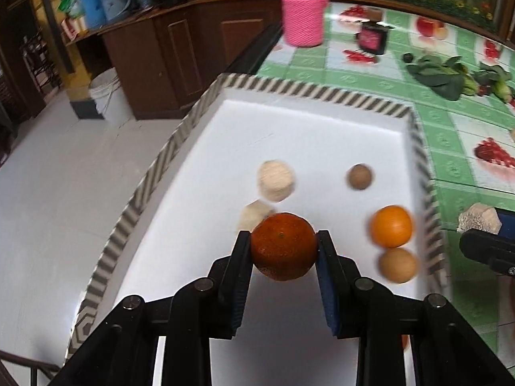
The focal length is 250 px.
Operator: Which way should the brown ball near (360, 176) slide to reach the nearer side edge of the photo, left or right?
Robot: right
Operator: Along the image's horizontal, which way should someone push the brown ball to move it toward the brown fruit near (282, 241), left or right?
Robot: left
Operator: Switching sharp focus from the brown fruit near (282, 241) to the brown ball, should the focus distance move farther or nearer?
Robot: farther
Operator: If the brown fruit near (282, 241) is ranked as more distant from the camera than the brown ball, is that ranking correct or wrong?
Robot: wrong
